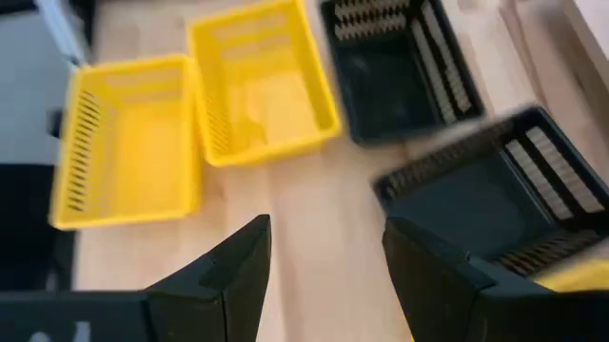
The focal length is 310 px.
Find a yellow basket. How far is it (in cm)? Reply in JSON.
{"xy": [127, 174], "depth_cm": 32.0}
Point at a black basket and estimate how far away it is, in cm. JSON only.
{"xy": [504, 191], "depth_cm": 28.5}
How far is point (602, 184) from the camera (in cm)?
23.1
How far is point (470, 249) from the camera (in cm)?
27.2
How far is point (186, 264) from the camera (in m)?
0.29
